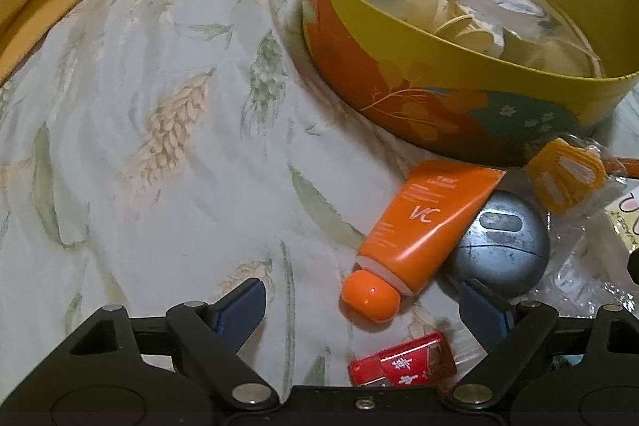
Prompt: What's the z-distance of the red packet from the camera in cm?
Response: 16.7 centimetres

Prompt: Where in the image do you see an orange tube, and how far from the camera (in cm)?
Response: [428, 222], 18.4 centimetres

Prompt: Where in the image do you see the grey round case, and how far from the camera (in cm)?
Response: [500, 251], 18.8 centimetres

